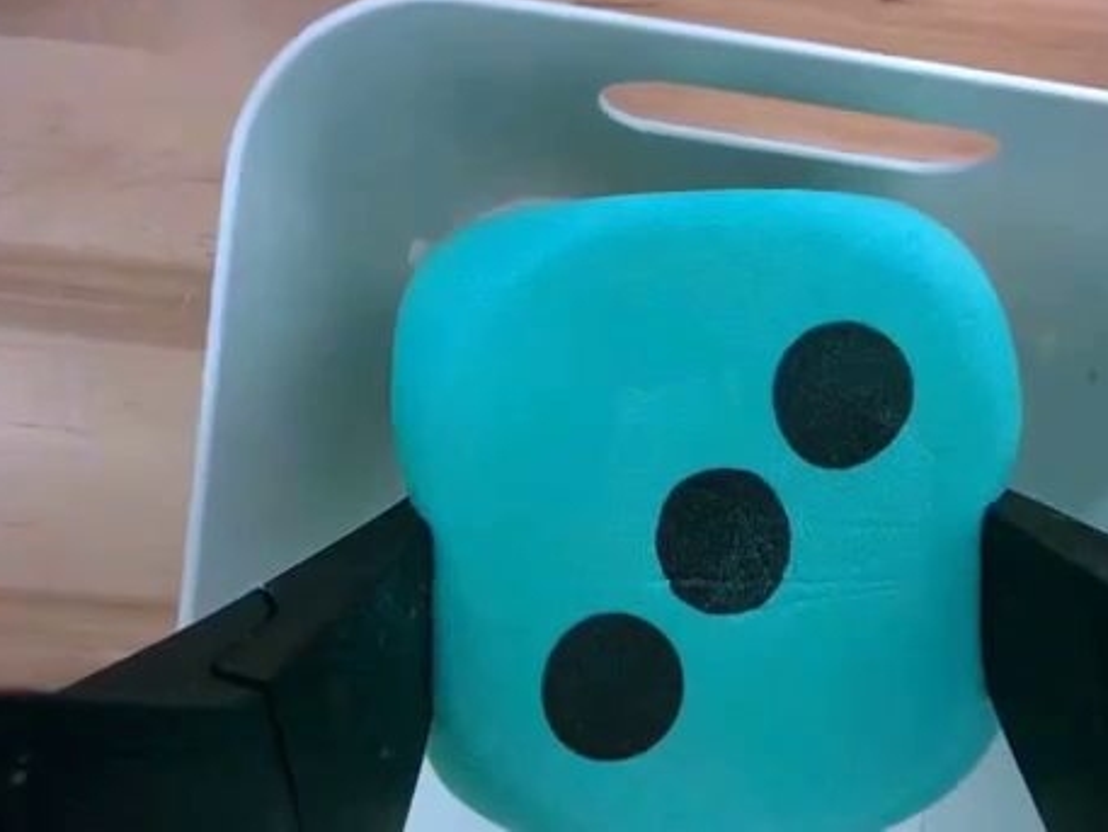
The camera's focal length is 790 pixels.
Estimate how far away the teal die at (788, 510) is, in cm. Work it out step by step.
True span: about 6.6 cm
Opposite edges: (423, 514), (986, 508)
Apparent span = sqrt((986 - 423)^2 + (514 - 508)^2) = 563 px
Depth = focal length * true span / apparent span = 790 * 6.6 / 563 = 9.3 cm
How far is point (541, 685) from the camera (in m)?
0.089
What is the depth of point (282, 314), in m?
0.105
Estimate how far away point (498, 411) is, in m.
0.088
